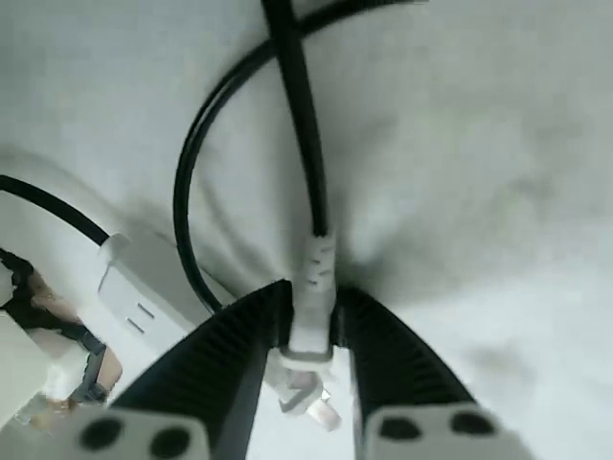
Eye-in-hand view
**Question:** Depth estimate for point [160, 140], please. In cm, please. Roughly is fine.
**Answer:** roughly 13 cm

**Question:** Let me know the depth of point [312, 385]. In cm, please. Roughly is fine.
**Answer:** roughly 16 cm

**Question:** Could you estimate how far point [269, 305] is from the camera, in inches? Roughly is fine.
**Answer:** roughly 5 in

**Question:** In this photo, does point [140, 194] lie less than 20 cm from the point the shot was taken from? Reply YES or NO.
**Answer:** YES

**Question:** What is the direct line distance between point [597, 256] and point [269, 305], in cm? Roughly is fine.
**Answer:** roughly 8 cm

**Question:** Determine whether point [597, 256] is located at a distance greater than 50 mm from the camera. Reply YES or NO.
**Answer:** YES

